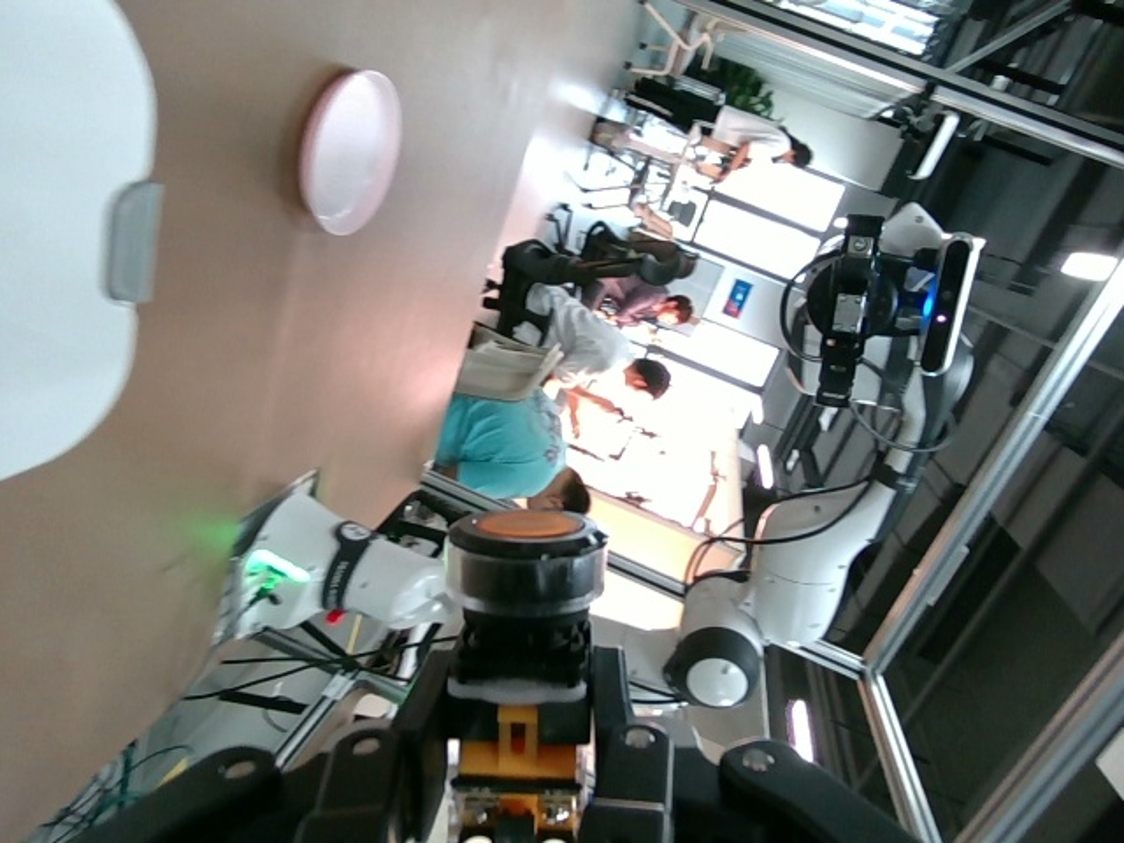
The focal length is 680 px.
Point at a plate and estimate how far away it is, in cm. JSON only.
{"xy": [353, 132], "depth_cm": 73.3}
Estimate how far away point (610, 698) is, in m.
0.135
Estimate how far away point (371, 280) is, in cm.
93.3
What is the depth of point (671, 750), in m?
0.115
